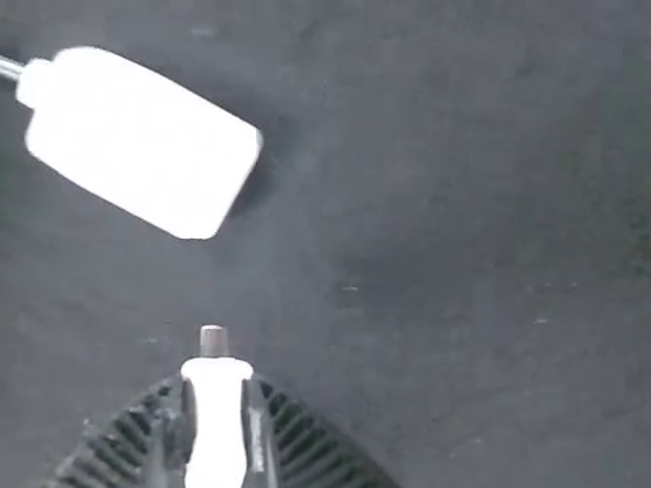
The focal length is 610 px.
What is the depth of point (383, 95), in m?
0.159
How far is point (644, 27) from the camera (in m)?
0.150
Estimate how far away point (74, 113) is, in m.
0.148
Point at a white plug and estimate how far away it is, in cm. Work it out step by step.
Position in the image: (119, 128)
Endpoints: (21, 77), (237, 193)
Size in the image = sqrt((237 - 21)**2 + (193 - 77)**2) = 245 px
Real size ~ 6.4 cm
Distance from the camera = focal length * real size / size in the image = 610 * 6.4 / 245 = 15.9 cm
